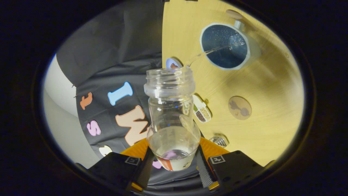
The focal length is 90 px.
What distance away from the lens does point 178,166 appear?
93 mm

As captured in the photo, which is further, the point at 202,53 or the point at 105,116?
the point at 105,116

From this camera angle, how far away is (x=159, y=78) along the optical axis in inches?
2.75

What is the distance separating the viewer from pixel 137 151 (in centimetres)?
8.4

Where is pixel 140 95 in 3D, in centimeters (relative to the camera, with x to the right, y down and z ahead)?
(-34.5, -6.6, 79.9)

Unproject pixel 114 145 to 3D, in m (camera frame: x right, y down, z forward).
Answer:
(-0.637, 0.531, 0.648)

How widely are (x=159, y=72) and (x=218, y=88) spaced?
310mm

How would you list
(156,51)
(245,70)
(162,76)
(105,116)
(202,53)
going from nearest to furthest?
1. (162,76)
2. (245,70)
3. (202,53)
4. (105,116)
5. (156,51)

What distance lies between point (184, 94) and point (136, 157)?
94mm

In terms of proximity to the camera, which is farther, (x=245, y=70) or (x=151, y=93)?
(x=245, y=70)

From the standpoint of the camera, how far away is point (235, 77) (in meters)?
0.22

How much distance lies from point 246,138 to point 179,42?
61.2cm

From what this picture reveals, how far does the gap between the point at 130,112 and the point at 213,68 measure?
77.2 centimetres

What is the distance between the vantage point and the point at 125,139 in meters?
0.67

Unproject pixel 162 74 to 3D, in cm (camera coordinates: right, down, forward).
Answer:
(-1.1, -2.5, 6.8)

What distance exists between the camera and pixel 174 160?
0.08 m

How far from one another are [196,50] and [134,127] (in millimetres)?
796

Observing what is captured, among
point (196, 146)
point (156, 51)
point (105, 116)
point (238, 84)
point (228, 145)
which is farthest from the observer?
point (156, 51)

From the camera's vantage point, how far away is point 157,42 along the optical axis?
75.1 cm

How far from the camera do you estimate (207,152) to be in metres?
0.08

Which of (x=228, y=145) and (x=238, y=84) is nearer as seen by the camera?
(x=238, y=84)

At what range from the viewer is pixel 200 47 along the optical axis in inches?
11.14

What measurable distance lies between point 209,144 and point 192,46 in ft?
1.32
